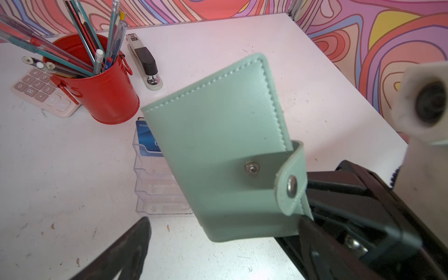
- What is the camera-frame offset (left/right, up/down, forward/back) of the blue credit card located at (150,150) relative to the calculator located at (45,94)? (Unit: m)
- 0.232 metres right, 0.093 metres down, 0.070 metres back
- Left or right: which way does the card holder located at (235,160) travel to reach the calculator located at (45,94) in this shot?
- Left
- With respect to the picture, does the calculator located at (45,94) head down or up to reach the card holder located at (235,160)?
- Down
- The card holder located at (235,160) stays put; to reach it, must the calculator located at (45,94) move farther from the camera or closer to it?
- Closer
